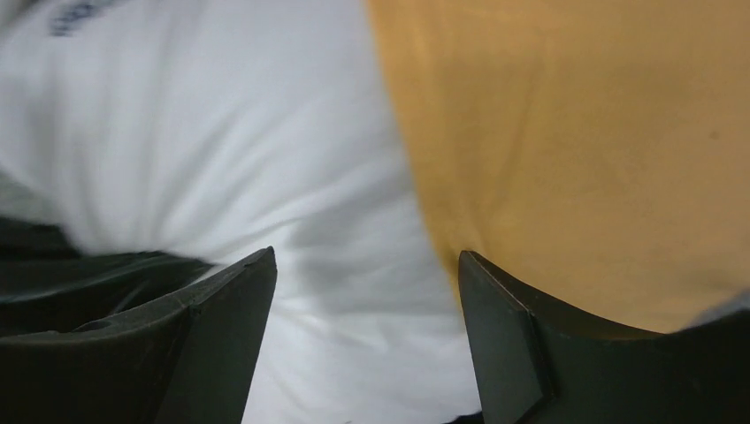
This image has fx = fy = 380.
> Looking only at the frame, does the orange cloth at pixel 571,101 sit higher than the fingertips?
Yes.
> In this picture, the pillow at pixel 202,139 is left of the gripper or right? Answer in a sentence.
Aligning the TCP with the pillow at pixel 202,139 requires a shift to the left.
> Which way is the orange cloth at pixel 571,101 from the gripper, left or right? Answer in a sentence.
From the hand's current position, the orange cloth at pixel 571,101 is to the right.
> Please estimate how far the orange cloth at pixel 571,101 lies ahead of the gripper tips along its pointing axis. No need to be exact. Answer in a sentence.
The along-axis distance from the fingertips to the orange cloth at pixel 571,101 works out to 6 cm.
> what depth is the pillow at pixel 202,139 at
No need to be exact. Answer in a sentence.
From where the picture was taken, the pillow at pixel 202,139 is about 18 cm away.
